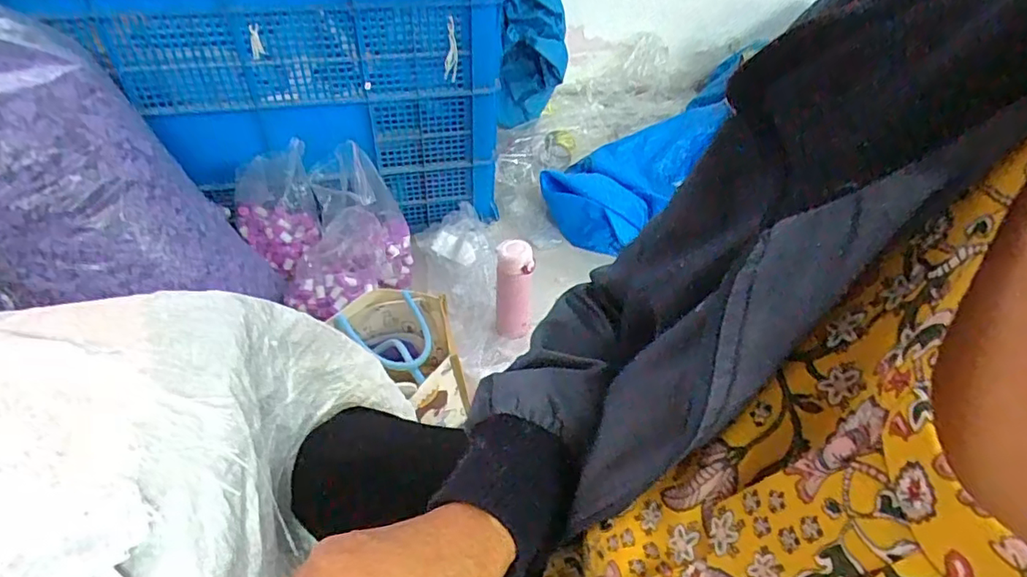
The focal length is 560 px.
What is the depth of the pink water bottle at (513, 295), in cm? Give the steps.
Edge pixels: (515, 239), (515, 339)
Actual size ≈ 18.6 cm
Size in pixels = 339 - 239 = 100 px
Depth = focal length · actual size / size in pixels = 560 · 18.6 / 100 = 104.2 cm
